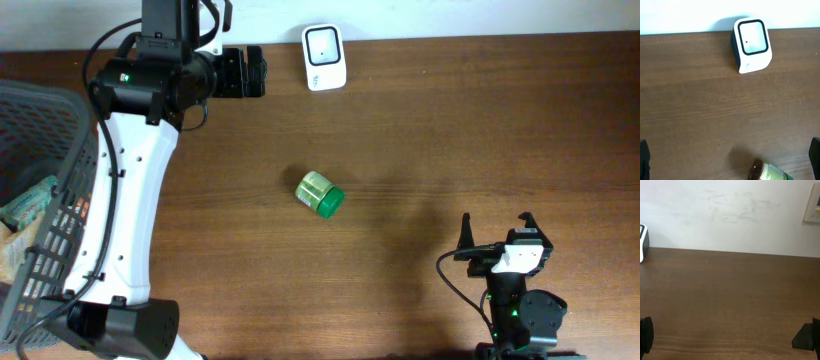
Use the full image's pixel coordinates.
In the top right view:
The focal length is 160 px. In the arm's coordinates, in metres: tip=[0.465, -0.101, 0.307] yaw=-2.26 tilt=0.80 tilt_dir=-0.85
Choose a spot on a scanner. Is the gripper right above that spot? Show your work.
Scanner: at (752, 45)
Going straight down, the gripper lands at: (708, 145)
Gap right in the image ≈ 0.095 m
Gap up in the image ≈ 0.242 m
Image right, in the arm's axes = (cos(yaw), sin(yaw)) = (cos(-2.26), sin(-2.26)) = (-0.636, -0.772)
Image up, in the arm's axes = (-sin(yaw), cos(yaw)) = (0.772, -0.636)
Move = gap right × image right + gap up × image up = 0.095 × (-0.636, -0.772) + 0.242 × (0.772, -0.636) = (0.126, -0.227) m
Goal = tip + move = (0.465, -0.101) + (0.126, -0.227) = (0.591, -0.328) m
Length of the move = √(0.126² + (-0.227)²) = 0.260 m
Lined up (within 0.02 m)? 0.260 ≥ 0.02, so no
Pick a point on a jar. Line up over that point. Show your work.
Jar: at (767, 171)
Going straight down, the gripper lands at: (708, 145)
Gap right in the image ≈ 0.125 m
Gap up in the image ≈ -0.051 m
Image right, in the arm's axes = (cos(yaw), sin(yaw)) = (cos(-2.26), sin(-2.26)) = (-0.636, -0.772)
Image up, in the arm's axes = (-sin(yaw), cos(yaw)) = (0.772, -0.636)
Move = gap right × image right + gap up × image up = 0.125 × (-0.636, -0.772) + (-0.051) × (0.772, -0.636) = (-0.119, -0.064) m
Goal = tip + move = (0.465, -0.101) + (-0.119, -0.064) = (0.346, -0.165) m
Length of the move = √((-0.119)² + (-0.064)²) = 0.135 m
Already lined up (within 0.02 m)? 0.135 ≥ 0.02, so no
